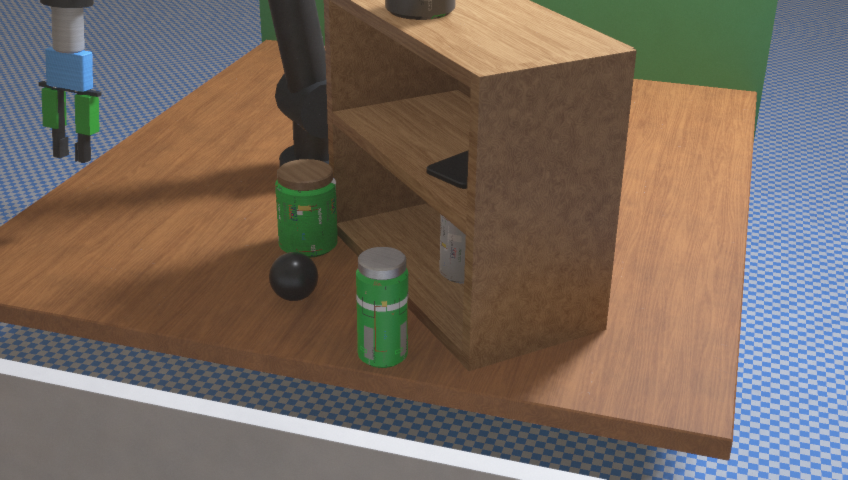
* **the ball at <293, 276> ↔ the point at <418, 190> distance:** 0.2 m
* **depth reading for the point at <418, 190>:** 1.3 m
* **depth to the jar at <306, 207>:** 1.5 m
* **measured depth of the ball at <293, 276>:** 1.4 m
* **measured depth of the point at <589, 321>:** 1.3 m
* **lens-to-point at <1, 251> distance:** 1.5 m
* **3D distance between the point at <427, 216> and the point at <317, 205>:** 0.2 m
